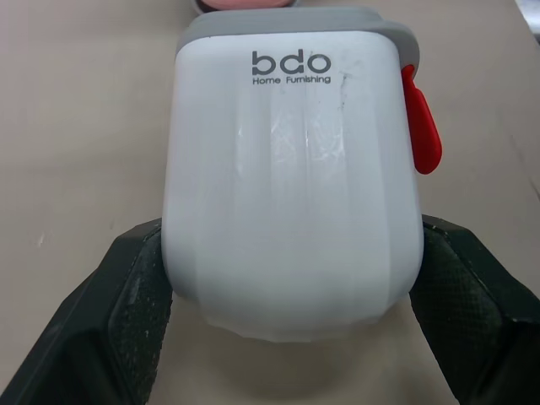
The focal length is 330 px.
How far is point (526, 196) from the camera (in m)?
0.129
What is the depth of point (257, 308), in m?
0.068
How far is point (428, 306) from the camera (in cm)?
7.9
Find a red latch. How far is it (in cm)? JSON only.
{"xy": [424, 135], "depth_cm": 9.3}
